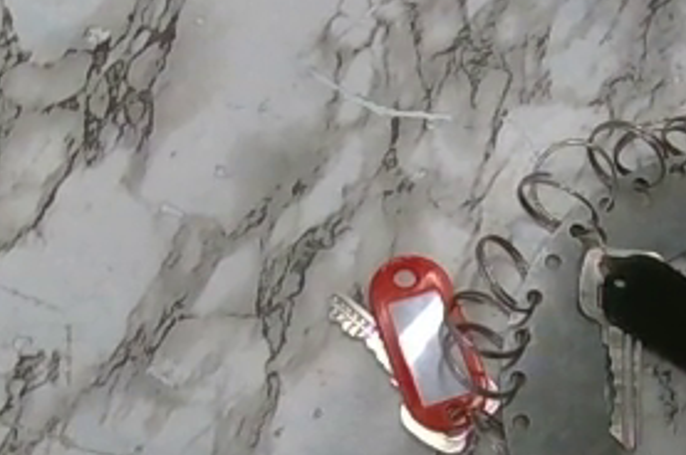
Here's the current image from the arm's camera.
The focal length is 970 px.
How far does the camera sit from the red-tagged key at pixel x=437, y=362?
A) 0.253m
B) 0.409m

A

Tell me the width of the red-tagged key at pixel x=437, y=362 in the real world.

0.020m

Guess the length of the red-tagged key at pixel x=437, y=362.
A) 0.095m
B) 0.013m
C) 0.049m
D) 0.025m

C

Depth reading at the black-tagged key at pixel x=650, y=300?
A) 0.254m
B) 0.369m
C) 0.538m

A

